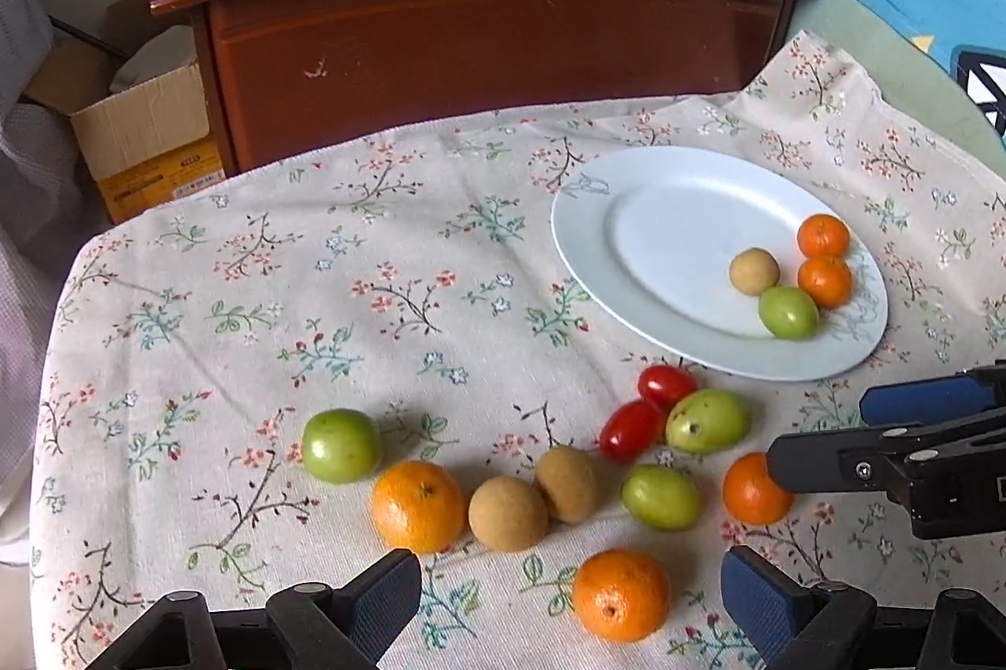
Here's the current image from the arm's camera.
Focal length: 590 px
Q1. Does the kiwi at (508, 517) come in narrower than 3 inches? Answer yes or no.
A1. Yes

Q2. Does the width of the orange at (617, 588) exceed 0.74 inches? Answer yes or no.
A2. Yes

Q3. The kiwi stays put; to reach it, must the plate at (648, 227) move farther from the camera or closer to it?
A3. Closer

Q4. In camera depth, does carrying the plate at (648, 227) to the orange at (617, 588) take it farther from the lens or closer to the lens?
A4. Closer

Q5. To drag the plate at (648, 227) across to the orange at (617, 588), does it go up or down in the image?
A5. Down

